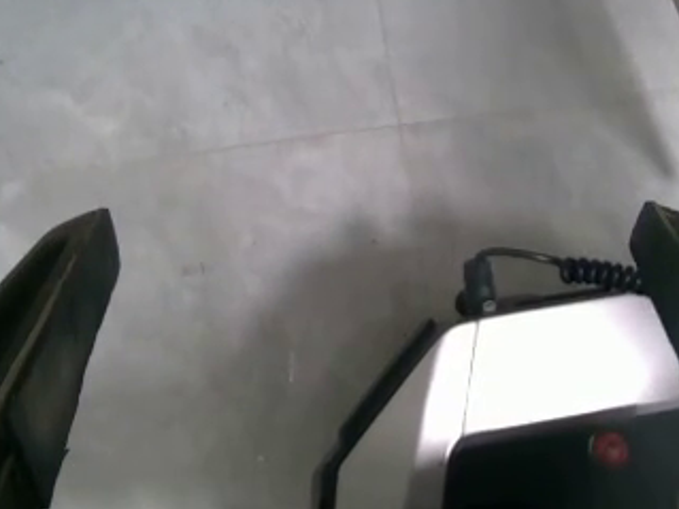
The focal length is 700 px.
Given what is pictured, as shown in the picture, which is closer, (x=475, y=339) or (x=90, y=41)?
(x=475, y=339)

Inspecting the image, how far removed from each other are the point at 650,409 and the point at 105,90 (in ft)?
2.21

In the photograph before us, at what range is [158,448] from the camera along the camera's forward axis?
31.11 inches

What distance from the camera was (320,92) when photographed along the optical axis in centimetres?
84.2

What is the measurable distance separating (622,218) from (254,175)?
446 millimetres

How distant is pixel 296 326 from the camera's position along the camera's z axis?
0.81 meters

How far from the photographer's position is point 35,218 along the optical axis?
80.4 cm

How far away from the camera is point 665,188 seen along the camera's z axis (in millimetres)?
854

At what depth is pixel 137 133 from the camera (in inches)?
32.36

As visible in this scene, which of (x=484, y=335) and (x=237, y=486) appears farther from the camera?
(x=237, y=486)

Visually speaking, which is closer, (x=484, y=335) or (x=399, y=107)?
(x=484, y=335)

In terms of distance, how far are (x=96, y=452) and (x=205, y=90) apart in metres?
0.44

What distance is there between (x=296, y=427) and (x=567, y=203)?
422 millimetres

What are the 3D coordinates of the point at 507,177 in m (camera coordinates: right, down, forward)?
(0.206, -0.093, 0.846)

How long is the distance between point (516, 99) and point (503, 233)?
168mm

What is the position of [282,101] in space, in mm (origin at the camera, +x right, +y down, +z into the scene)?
(-67, -185, 838)

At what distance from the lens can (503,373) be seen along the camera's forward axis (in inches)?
21.57

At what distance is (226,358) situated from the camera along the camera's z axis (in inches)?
31.63

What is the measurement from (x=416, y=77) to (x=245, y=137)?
0.723 feet

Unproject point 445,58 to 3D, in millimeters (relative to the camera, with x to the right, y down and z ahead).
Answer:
(133, -241, 857)

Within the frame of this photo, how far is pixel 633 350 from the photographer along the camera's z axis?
0.56 m
